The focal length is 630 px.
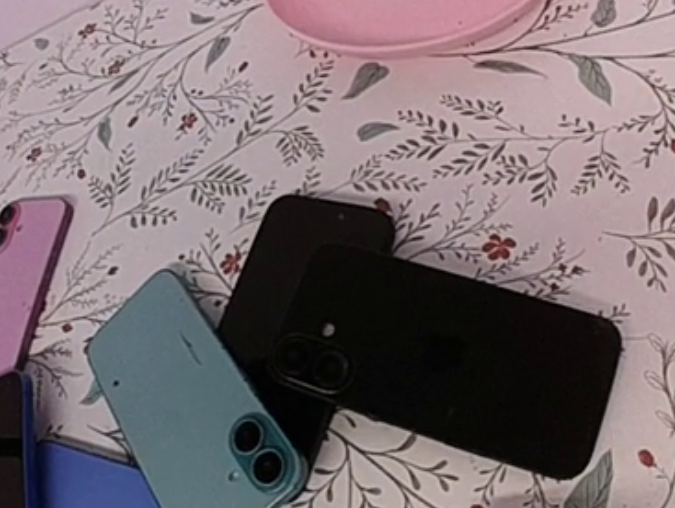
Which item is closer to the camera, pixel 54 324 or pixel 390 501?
pixel 390 501

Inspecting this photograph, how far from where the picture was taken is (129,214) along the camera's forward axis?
14.52 inches

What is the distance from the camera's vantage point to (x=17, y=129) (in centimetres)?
45.2

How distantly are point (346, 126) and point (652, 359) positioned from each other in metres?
0.20

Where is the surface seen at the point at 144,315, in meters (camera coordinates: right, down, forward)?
(-0.102, 0.032, 0.319)

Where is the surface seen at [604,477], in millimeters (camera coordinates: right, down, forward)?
(109, 89, 229)

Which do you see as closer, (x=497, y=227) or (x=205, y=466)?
(x=205, y=466)

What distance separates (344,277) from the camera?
0.928 ft

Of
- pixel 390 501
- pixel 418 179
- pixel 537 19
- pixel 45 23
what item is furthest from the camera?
pixel 45 23

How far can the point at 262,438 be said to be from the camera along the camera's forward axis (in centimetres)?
25.6

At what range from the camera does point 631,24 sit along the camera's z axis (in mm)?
319

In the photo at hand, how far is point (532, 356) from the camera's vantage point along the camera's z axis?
24.9 centimetres

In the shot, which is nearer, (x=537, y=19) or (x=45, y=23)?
(x=537, y=19)

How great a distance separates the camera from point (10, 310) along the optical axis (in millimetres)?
359

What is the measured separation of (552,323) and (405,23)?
204 millimetres

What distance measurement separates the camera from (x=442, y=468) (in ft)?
0.82

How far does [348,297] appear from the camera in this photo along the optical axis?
0.28 metres

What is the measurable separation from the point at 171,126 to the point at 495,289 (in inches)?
9.31

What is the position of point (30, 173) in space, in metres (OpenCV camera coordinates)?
(-0.224, -0.061, 0.421)

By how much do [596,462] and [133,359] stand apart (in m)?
0.23

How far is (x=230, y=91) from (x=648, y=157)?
0.25m

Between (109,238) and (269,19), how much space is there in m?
0.18

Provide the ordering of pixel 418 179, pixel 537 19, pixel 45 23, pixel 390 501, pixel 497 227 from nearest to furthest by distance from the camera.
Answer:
pixel 390 501 → pixel 497 227 → pixel 418 179 → pixel 537 19 → pixel 45 23
